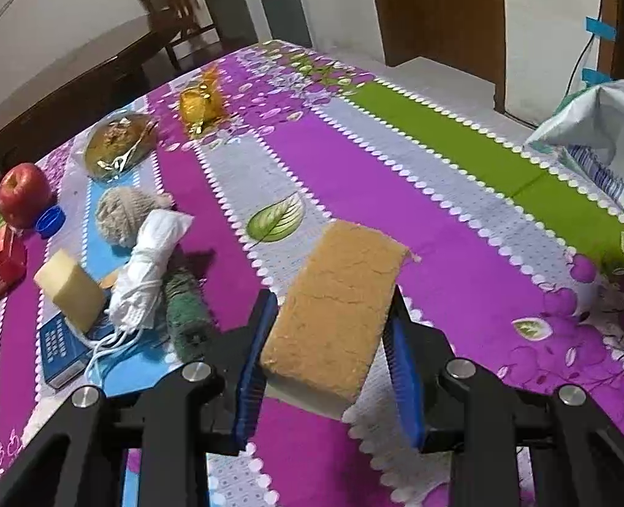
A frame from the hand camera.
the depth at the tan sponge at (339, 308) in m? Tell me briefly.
Its depth is about 0.100 metres.

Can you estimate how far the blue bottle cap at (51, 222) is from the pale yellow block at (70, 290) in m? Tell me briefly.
Estimated: 0.235 metres.

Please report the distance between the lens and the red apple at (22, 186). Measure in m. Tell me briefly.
Around 0.345 metres.

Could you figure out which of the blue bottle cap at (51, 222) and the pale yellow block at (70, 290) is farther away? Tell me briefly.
That would be the blue bottle cap.

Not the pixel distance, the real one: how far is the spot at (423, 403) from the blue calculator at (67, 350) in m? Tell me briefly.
Approximately 0.241 metres.

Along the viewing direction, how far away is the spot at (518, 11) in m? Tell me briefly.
1.079 metres.

